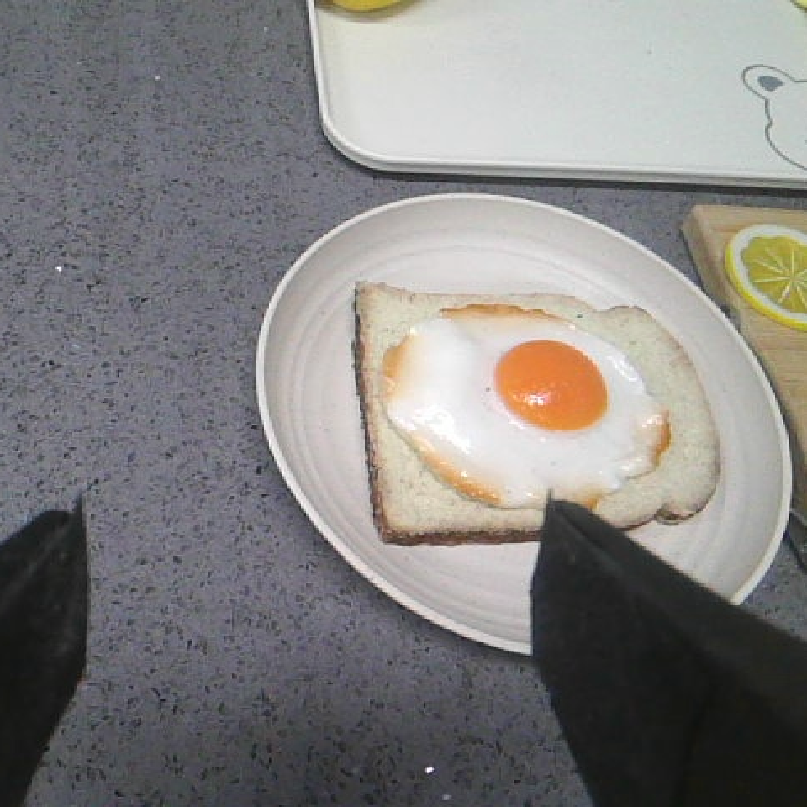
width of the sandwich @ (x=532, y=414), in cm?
13.5
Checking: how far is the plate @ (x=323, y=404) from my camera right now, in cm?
31.7
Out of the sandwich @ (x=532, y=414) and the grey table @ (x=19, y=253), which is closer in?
sandwich
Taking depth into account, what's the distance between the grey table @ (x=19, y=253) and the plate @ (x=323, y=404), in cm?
14.3
